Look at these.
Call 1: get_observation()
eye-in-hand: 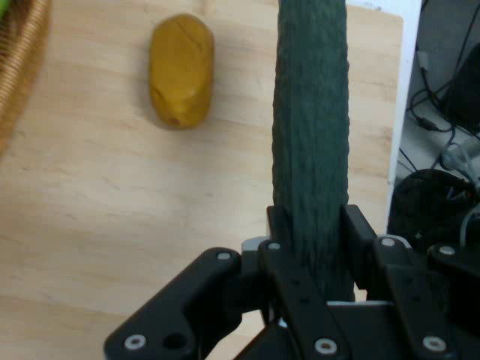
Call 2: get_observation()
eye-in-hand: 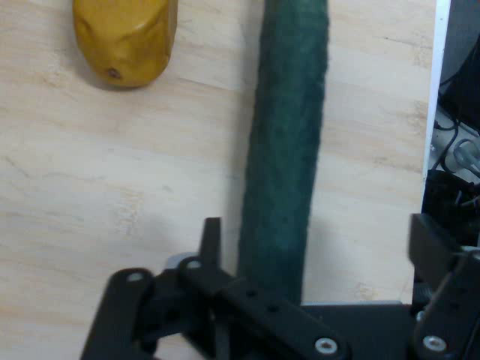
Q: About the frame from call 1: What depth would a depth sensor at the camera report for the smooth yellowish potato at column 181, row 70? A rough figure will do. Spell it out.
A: thirty-four centimetres
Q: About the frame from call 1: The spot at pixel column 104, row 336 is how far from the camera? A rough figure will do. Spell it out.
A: thirty-three centimetres
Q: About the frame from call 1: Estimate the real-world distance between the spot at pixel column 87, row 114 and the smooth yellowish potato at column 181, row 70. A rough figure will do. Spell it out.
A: nine centimetres
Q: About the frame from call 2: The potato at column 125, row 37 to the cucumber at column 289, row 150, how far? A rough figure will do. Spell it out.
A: ten centimetres
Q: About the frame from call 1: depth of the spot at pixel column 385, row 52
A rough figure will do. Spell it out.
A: forty-three centimetres
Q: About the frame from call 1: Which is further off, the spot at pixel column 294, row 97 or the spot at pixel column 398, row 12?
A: the spot at pixel column 398, row 12
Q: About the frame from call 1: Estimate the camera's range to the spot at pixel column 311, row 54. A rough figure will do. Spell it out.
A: twenty centimetres
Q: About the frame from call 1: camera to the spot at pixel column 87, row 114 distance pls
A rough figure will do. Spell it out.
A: thirty-seven centimetres
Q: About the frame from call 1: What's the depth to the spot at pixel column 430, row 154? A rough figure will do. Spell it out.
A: one hundred nine centimetres
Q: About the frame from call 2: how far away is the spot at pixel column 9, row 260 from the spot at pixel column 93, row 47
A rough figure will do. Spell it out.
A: eleven centimetres
